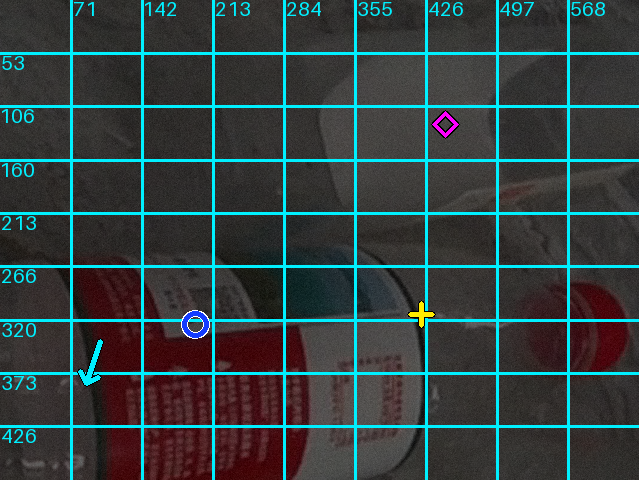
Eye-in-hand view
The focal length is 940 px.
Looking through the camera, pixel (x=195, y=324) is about 8.3in away.
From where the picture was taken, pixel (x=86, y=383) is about 7.6in away.
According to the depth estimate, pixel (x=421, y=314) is 9.8in from the camera.
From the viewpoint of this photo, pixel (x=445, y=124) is 10.7in away.
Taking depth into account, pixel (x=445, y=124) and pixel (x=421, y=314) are 2.3in apart.
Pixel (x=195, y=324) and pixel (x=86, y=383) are 1.2in apart.
